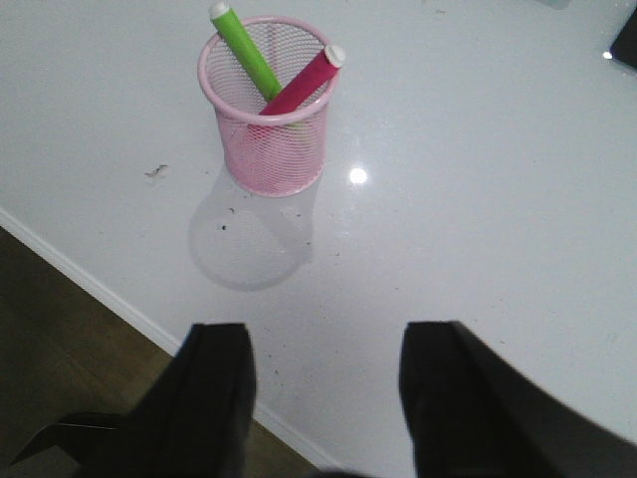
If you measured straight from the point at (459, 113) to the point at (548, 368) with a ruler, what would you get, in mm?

about 218 millimetres

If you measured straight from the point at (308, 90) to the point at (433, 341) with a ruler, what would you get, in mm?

about 239 millimetres

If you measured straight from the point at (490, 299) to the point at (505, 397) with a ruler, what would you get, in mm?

about 285 millimetres

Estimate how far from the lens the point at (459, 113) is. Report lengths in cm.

about 42.6 centimetres

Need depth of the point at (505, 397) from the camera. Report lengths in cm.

about 8.4 centimetres

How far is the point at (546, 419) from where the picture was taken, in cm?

about 7.8 centimetres

